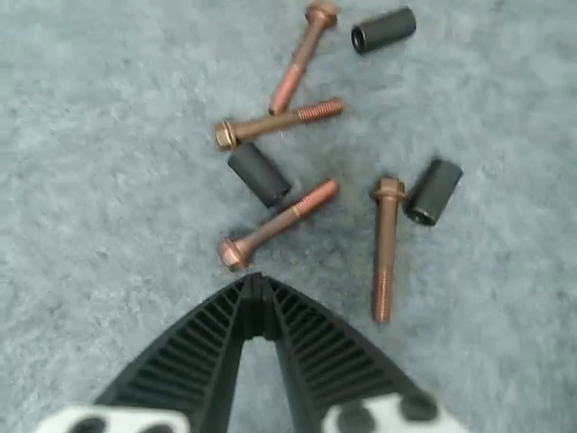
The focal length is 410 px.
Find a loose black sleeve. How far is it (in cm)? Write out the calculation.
Pixel: (259, 174)
Endpoints: (236, 148), (282, 198)
Size in pixels = √((282 − 236)² + (198 − 148)²) = 68 px
True size ≈ 3.6 cm
Distance = focal length × true size ÷ size in pixels = 410 × 3.6 ÷ 68 = 21.7 cm
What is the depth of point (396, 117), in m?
0.24
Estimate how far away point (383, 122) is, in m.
0.24
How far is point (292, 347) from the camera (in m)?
0.10
